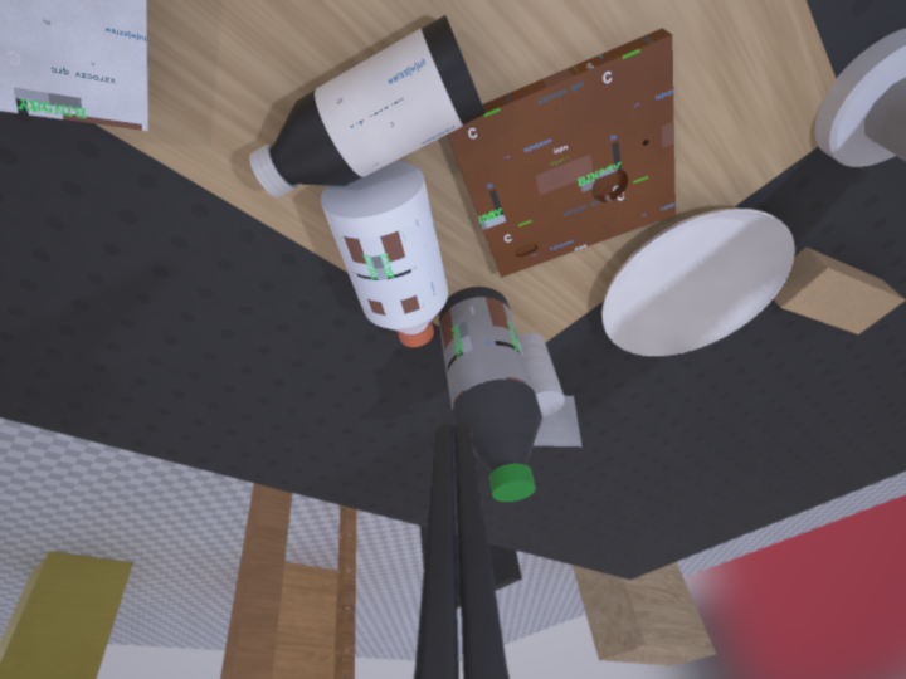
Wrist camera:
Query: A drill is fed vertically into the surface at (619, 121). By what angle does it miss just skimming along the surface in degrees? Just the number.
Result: 90
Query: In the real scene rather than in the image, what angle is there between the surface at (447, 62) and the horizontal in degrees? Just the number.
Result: 32
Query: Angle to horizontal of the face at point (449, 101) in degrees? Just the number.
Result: 6
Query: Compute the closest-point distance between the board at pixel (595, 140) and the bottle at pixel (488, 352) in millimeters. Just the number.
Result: 23
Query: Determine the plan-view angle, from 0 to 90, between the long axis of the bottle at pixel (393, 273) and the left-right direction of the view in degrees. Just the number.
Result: 81
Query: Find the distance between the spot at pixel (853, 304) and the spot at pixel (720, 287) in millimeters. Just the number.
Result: 131
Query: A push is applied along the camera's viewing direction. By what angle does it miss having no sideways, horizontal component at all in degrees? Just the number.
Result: 47
